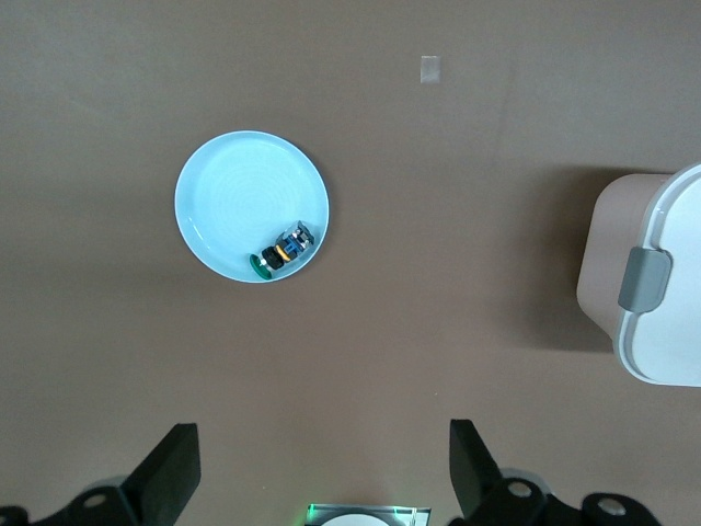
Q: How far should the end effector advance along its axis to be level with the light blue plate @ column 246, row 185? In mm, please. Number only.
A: 372
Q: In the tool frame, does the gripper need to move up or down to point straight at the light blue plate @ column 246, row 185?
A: up
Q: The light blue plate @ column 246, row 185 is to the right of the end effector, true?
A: No
